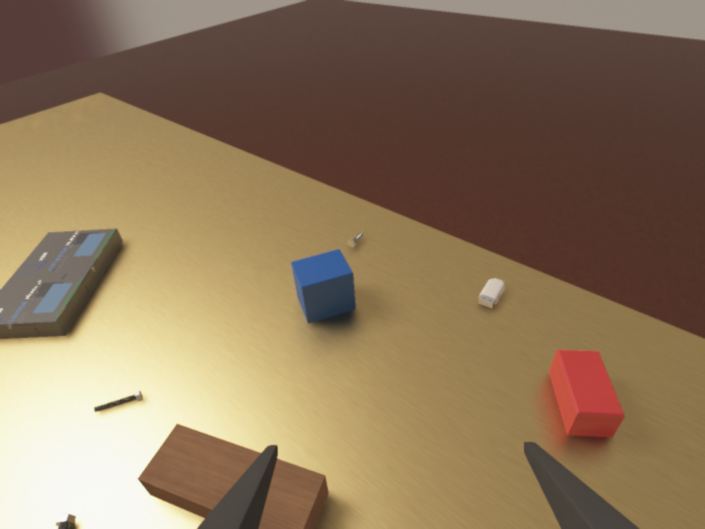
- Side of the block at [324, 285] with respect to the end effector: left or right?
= left
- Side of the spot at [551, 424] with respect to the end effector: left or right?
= right
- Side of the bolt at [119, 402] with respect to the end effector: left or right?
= left
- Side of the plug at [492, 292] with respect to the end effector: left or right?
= right
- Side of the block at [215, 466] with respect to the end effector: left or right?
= left
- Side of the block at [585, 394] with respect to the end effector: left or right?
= right
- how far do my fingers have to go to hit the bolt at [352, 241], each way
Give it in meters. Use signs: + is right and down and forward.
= [-0.03, -0.03, 0.43]
